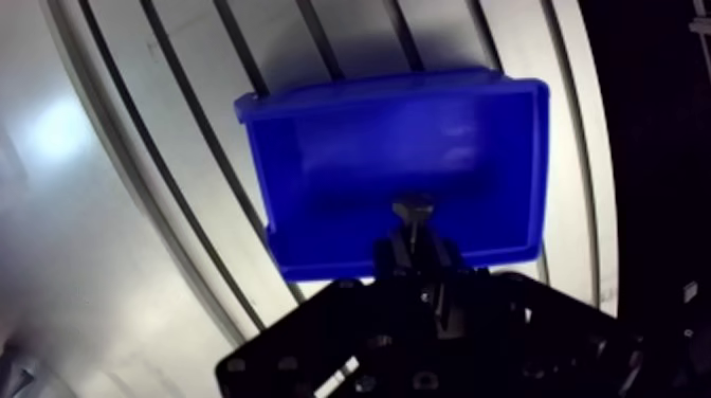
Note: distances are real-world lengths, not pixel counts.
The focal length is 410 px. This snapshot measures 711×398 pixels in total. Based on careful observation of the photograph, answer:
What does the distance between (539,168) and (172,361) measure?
0.377m

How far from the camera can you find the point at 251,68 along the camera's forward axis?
25.7 cm

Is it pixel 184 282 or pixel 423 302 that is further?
pixel 184 282

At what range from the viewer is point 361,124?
0.263 meters

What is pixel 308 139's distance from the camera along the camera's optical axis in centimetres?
27.0

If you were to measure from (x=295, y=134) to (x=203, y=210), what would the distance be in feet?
0.320

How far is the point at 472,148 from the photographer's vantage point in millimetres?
263

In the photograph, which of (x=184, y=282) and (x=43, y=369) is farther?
(x=43, y=369)

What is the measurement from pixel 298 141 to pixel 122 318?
26.0 cm

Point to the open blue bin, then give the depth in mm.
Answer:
(370, 90), 202 mm

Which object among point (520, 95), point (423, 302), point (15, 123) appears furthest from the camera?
point (15, 123)

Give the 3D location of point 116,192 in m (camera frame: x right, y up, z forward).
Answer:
(-0.179, 0.009, 0.290)

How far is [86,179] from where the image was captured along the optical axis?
288 millimetres

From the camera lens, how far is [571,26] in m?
0.222

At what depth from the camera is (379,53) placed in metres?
0.244

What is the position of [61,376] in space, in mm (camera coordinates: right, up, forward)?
(-379, -236, 420)

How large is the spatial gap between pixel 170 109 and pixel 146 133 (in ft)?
0.107

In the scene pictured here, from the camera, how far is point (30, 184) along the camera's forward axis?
0.294m
